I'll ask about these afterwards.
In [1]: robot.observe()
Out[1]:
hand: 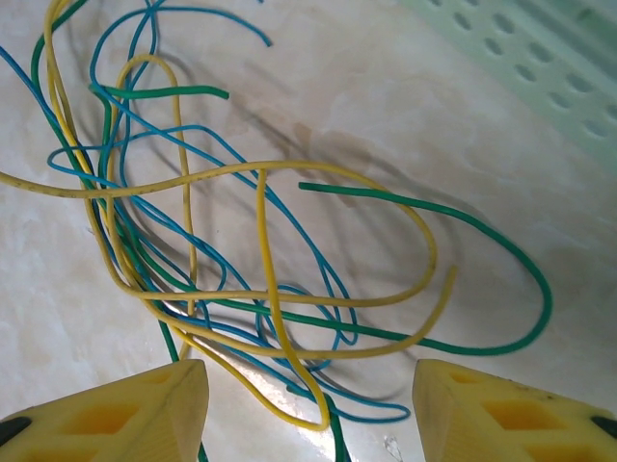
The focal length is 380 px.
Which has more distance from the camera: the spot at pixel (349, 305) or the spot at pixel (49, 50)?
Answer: The spot at pixel (49, 50)
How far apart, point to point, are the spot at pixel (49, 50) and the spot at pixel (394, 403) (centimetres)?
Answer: Approx. 23.5 cm
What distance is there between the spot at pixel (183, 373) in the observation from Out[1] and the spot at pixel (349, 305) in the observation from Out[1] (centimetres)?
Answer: Approx. 8.8 cm
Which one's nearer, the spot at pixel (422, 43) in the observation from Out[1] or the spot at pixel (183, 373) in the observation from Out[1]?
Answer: The spot at pixel (183, 373) in the observation from Out[1]
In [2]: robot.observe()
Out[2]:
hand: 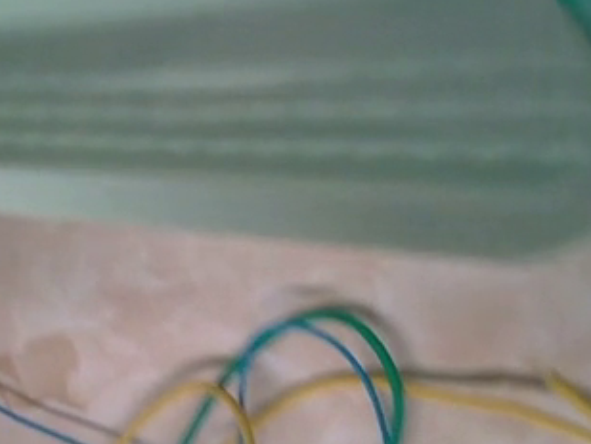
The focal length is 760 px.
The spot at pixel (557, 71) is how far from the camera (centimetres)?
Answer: Approx. 20.2 cm
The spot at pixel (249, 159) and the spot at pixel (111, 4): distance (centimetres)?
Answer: Approx. 7.7 cm
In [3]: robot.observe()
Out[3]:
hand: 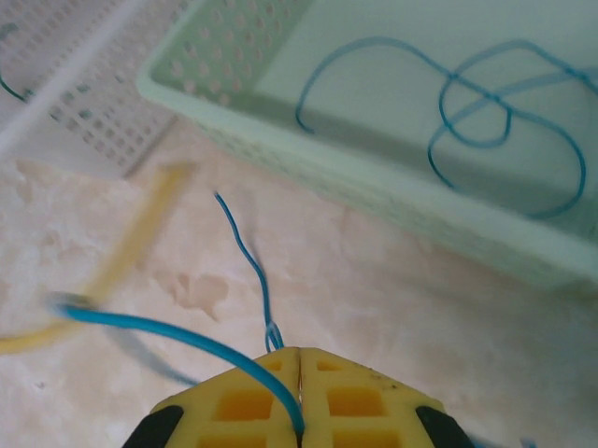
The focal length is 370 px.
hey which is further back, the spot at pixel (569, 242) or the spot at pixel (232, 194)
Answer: The spot at pixel (232, 194)
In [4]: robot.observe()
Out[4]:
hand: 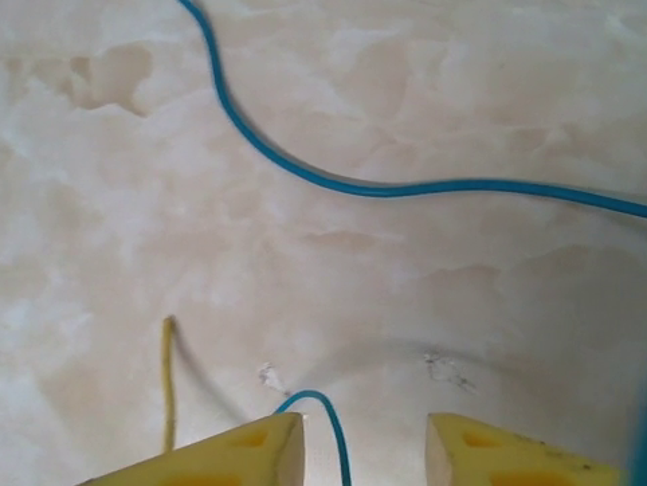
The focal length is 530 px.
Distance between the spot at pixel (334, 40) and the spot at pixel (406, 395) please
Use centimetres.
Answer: Approx. 11.1 cm
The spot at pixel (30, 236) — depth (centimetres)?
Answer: Approx. 20.8 cm
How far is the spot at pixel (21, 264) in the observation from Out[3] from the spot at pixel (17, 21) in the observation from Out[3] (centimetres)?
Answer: Approx. 23.6 cm
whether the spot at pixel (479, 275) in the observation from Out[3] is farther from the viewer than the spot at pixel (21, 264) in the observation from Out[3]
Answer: Nope
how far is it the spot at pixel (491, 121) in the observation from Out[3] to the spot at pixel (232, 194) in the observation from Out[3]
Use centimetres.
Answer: Approx. 17.7 cm
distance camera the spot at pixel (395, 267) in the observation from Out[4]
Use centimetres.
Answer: Approx. 15.2 cm
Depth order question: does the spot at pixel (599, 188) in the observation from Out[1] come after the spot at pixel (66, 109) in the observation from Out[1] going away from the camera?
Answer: Nope
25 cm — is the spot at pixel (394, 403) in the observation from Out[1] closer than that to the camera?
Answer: Yep
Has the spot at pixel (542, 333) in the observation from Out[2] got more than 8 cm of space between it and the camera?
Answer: Yep
